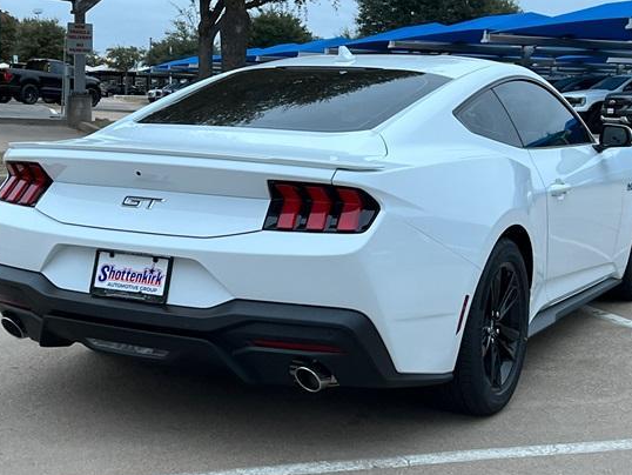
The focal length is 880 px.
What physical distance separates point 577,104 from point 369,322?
22.7 meters

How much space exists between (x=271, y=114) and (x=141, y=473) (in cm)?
165

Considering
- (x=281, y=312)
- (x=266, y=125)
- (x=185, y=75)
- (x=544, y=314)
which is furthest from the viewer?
(x=185, y=75)

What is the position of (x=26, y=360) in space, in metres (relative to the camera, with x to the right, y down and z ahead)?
(-1.51, 0.64, 4.56)

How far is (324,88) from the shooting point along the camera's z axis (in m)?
4.21

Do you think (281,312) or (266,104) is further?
(266,104)

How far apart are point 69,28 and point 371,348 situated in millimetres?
19234

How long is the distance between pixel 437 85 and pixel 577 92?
22.6 metres

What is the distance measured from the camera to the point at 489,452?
359 cm

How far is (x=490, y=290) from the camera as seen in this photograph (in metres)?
3.77

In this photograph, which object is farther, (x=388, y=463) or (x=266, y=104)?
(x=266, y=104)

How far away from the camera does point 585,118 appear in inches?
956

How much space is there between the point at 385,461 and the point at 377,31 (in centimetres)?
5254

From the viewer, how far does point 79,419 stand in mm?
3795

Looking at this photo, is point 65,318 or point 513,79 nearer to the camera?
point 65,318

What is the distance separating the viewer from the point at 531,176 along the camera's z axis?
13.9 feet

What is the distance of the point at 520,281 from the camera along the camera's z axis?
4053 millimetres

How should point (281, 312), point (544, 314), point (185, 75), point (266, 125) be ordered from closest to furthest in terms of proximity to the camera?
point (281, 312)
point (266, 125)
point (544, 314)
point (185, 75)

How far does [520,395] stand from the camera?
4289 mm

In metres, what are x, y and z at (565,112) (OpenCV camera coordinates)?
(1.47, -0.74, 5.21)

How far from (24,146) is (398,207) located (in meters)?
1.72

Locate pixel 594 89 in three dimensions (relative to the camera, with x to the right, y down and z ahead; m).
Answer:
(7.85, -4.15, 24.91)

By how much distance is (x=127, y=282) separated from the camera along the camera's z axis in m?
3.31
